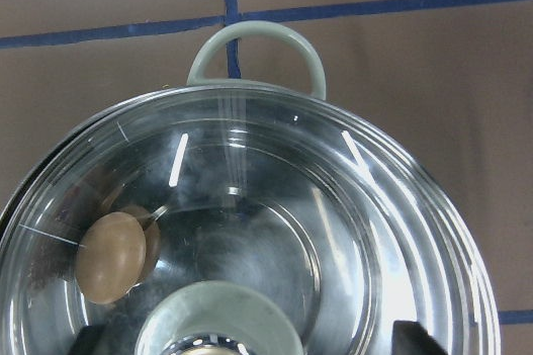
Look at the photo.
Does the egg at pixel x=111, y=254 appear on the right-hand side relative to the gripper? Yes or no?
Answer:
No
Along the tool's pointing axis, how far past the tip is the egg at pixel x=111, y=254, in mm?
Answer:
128 millimetres
